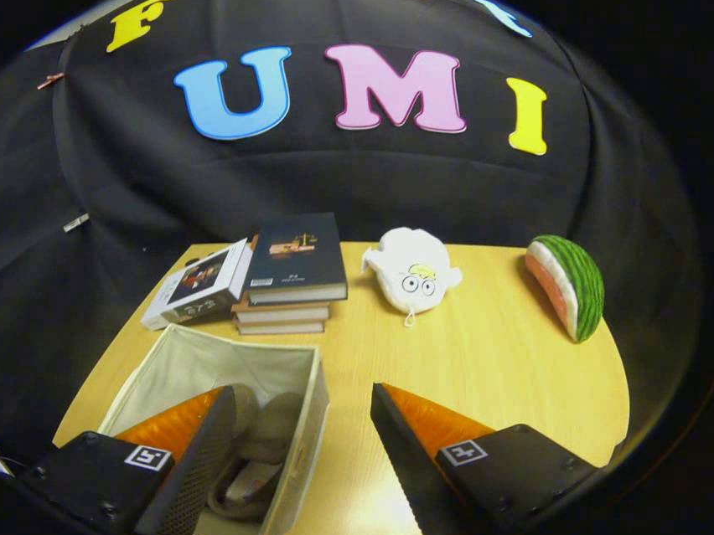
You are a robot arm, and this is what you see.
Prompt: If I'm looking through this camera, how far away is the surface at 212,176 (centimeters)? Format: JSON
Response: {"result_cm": 64.3}

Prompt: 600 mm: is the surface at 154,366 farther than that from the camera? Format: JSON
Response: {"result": false}

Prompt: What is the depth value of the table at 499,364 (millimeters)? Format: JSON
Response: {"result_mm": 402}

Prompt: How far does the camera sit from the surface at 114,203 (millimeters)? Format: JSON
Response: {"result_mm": 603}

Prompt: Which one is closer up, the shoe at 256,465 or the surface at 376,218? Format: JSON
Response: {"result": "shoe at 256,465"}

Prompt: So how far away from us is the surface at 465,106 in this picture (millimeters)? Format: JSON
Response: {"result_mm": 573}

